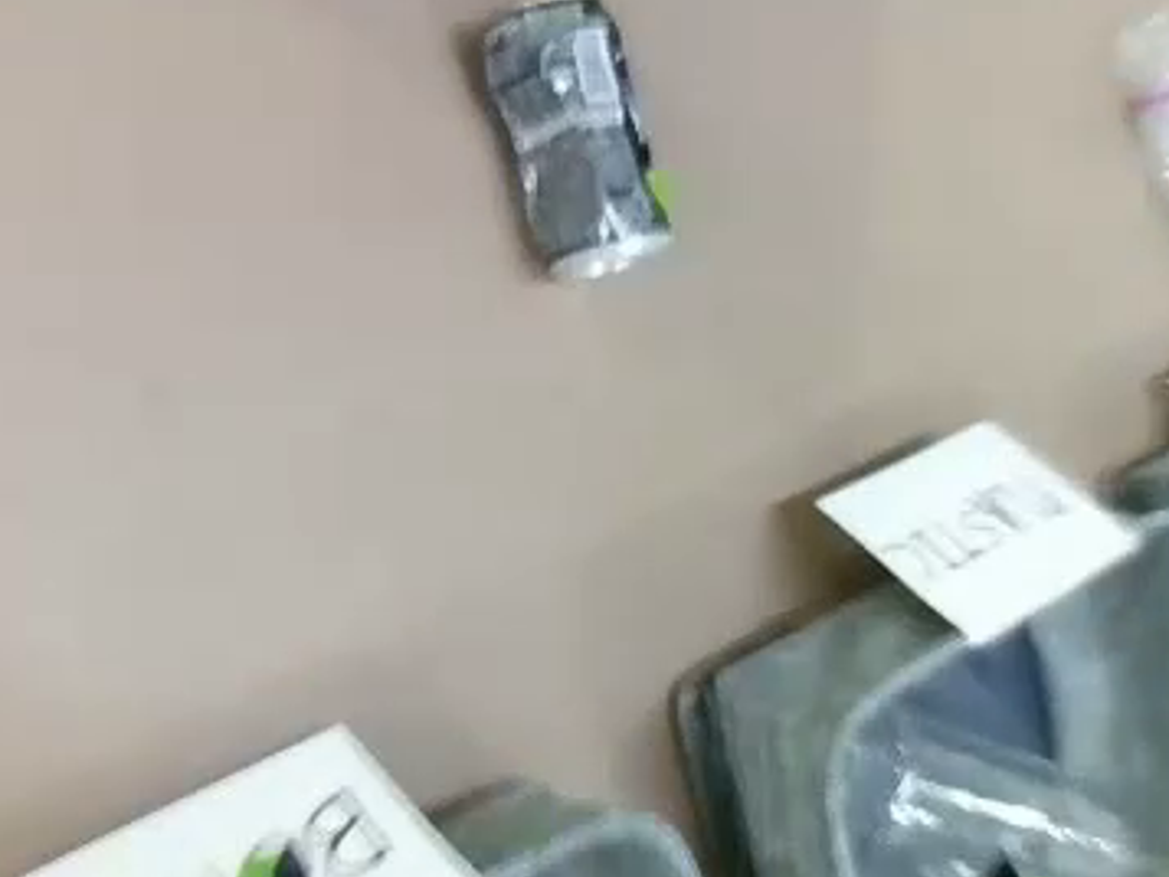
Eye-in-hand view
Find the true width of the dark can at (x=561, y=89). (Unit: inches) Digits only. 2.1
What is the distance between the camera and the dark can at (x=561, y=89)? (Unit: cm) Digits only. 43.5
